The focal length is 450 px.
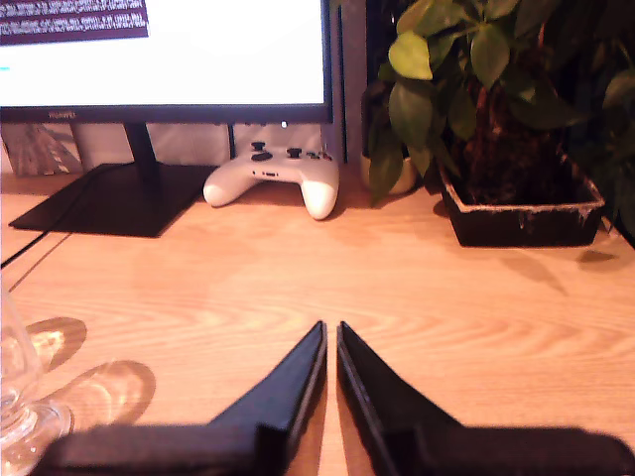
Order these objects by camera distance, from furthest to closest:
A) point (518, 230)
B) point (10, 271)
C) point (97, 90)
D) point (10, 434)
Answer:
point (97, 90)
point (10, 271)
point (518, 230)
point (10, 434)

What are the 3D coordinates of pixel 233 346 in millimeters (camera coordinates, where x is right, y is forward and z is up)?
(-64, 322, -78)

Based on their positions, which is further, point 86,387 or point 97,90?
point 97,90

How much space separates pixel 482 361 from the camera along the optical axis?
29.4 cm

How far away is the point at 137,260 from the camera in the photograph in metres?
0.432

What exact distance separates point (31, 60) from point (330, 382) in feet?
1.713

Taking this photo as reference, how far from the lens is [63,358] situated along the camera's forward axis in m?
0.324

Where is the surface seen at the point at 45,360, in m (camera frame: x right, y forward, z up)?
(-0.199, 0.324, -0.088)

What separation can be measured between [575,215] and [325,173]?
24.2cm

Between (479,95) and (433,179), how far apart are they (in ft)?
0.405

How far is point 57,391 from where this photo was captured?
0.297 meters

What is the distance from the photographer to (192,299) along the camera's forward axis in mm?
371

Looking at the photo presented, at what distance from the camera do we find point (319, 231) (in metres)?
0.455

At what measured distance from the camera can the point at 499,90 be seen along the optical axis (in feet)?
1.345

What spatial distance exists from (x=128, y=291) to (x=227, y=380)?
148mm

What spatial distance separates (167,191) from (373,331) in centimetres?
34.5

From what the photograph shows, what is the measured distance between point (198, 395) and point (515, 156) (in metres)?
0.353

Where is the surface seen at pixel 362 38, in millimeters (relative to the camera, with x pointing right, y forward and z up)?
(46, 535, 236)

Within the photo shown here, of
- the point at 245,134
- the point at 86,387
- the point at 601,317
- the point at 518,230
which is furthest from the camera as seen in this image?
the point at 245,134

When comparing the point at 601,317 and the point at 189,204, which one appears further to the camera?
the point at 189,204

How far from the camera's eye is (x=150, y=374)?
0.305 metres

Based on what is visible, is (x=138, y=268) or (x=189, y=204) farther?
(x=189, y=204)

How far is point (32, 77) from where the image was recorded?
48.6cm
